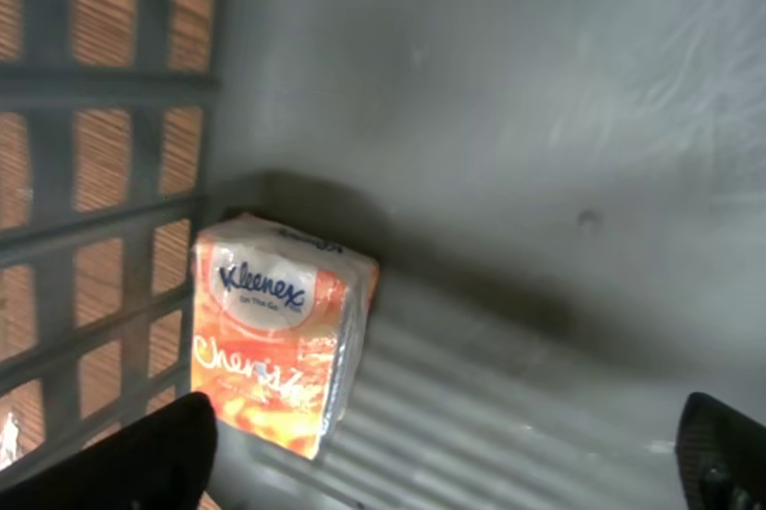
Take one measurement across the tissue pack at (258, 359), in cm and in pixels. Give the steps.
Actual size ~ 7.4 cm
Endpoints: (237, 429), (299, 231)
Size in pixels = sqrt((299 - 237)**2 + (429 - 231)**2) = 207 px
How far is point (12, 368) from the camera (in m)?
0.114
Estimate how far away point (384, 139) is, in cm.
14.3
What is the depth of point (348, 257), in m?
0.150
